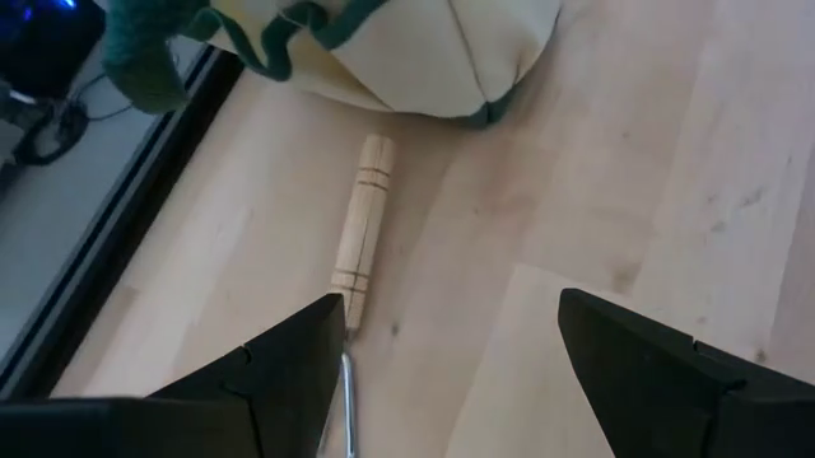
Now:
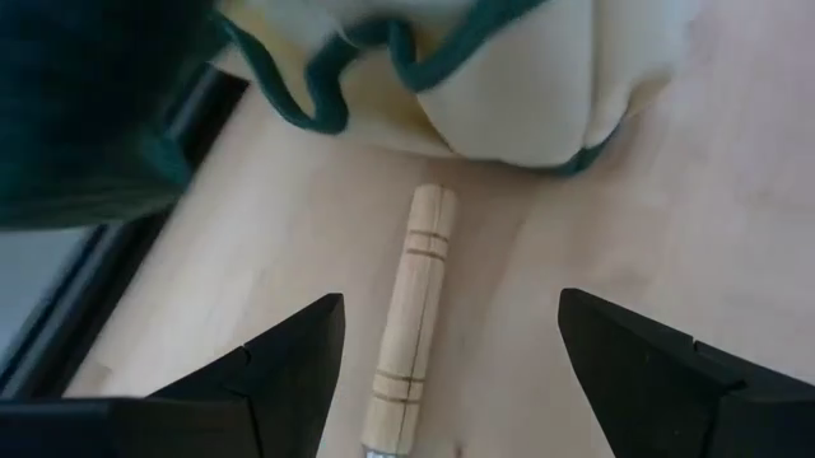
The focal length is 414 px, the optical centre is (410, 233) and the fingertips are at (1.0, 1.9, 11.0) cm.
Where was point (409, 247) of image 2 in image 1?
[358, 180]
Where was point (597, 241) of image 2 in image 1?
[504, 176]
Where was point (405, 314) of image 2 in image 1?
[355, 229]
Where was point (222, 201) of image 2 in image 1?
[224, 154]
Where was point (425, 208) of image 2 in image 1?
[370, 150]
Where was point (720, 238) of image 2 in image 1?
[593, 172]
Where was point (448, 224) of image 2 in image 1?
[389, 163]
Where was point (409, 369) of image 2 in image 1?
[355, 267]
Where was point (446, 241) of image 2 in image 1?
[387, 175]
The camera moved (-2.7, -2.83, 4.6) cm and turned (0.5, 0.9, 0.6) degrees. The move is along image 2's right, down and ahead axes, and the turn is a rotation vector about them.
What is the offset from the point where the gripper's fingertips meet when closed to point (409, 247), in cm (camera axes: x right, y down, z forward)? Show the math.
In image 1: (358, 180)
Lens distortion: small
Corrected for the turn = (358, 180) rotated by (-0.5, -0.9, -0.6) degrees = (351, 184)
Parallax in y = 184 − 247 = -63 px
Pixels from centre = 184 − 233 = -49 px
Depth = (focal length × move down − pixels from centre × move ahead) ÷ parallax = (414 × (-2.83) − (-49) × 4.6) ÷ (-63) = (-1171.62 − (-225.4)) ÷ (-63) = -946.22 ÷ (-63) = 15.0 cm
Right of the camera = (x − centre x) × depth ÷ focal length = (409 − 410) × 15.0 ÷ 414 = 0.0 cm
Down from the camera = (y − centre y) × depth ÷ focal length = (247 − 233) × 15.0 ÷ 414 = 0.5 cm
Offset = (right, down, depth) − fingertips = (0.0, 0.5, 15.0) − (1.0, 1.9, 11.0) = (-1.0, -1.4, 4.0) cm
Would the fingertips close on that exact spot? no
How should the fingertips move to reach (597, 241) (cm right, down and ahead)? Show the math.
In image 1: (504, 176)
Lens distortion: small
Corrected for the turn = (504, 176) rotated by (-0.5, -0.9, -0.6) degrees = (497, 179)
Parallax in x = 497 − 597 = -100 px
Pixels from centre = 497 − 410 = 87 px
Depth = (focal length × move right − pixels from centre × move ahead) ÷ parallax = (414 × (-2.7) − 87 × 4.6) ÷ (-100) = (-1117.8 − 400.2) ÷ (-100) = -1518 ÷ (-100) = 15.2 cm
Right of the camera = (x − centre x) × depth ÷ focal length = (597 − 410) × 15.2 ÷ 414 = 6.9 cm
Down from the camera = (y − centre y) × depth ÷ focal length = (241 − 233) × 15.2 ÷ 414 = 0.3 cm
Offset = (right, down, depth) − fingertips = (6.9, 0.3, 15.2) − (1.0, 1.9, 11.0) = (5.9, -1.6, 4.2) cm
Would the fingertips close on that exact spot? no
